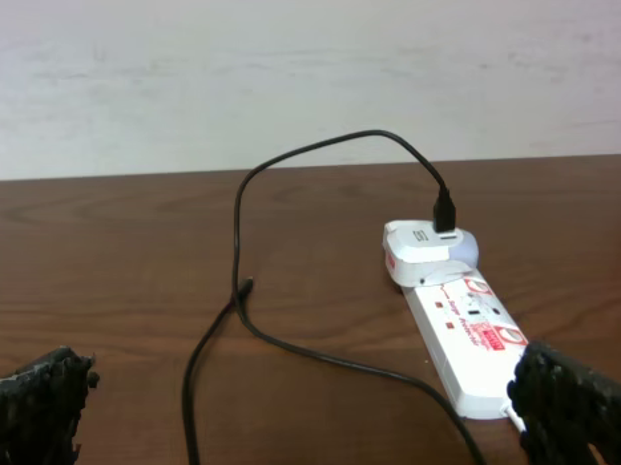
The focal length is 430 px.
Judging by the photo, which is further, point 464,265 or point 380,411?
point 464,265

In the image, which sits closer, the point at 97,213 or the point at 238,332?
the point at 238,332

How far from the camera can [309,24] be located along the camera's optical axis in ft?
1.744

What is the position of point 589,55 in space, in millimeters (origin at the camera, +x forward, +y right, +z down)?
(583, 369, -235)

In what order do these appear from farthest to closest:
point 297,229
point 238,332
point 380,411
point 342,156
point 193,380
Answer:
point 342,156 → point 297,229 → point 238,332 → point 193,380 → point 380,411

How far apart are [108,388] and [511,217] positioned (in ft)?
1.452

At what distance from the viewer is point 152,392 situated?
296 millimetres

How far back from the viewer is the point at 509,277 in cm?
40.6

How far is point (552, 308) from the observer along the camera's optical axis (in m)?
0.369

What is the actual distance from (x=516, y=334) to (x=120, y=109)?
1.733 feet

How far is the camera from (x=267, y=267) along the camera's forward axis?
0.420 m

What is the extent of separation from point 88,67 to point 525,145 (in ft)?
2.006

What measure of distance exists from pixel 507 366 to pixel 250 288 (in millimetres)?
213

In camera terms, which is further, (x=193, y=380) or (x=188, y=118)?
(x=188, y=118)

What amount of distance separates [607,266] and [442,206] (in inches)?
7.85

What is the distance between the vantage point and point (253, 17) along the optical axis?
52.1 cm

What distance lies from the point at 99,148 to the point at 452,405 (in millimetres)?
543

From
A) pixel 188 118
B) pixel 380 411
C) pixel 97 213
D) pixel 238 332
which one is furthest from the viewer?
pixel 188 118

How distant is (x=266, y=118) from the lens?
0.587 metres

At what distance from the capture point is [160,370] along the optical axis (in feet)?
1.027

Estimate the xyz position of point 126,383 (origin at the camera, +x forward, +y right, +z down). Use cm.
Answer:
(30.2, -13.2, 10.8)

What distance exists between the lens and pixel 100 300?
14.91 inches

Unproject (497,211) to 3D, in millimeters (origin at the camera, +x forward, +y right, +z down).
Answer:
(511, 217, -24)
